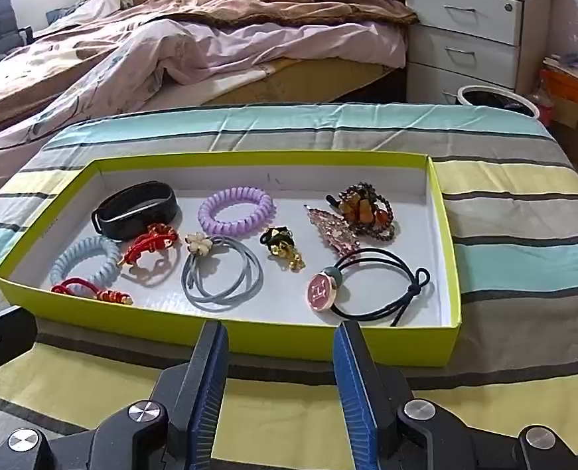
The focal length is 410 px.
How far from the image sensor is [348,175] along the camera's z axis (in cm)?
29.6

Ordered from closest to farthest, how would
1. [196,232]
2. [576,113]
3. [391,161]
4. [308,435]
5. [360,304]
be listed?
[308,435], [360,304], [196,232], [391,161], [576,113]

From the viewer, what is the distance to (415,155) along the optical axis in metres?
0.278

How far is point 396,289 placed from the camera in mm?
228

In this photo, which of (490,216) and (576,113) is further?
(576,113)

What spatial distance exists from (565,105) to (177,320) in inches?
55.27

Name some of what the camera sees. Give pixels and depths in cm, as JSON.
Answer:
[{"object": "lime-green tray", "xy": [181, 329], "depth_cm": 19.7}]

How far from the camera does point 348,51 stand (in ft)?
3.464

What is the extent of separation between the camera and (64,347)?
214 millimetres

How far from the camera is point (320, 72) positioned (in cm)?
106.5

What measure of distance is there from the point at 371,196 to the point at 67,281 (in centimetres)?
20.5

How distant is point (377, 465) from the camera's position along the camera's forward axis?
7.0cm

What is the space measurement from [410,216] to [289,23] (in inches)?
37.77

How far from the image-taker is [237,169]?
31.2 centimetres

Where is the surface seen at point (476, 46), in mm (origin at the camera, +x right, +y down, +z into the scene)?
(569, -562, 1043)

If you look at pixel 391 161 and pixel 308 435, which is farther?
pixel 391 161

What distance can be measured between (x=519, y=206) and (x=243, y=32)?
2.976 feet

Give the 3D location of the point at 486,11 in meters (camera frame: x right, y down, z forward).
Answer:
(0.573, -0.639, 0.951)
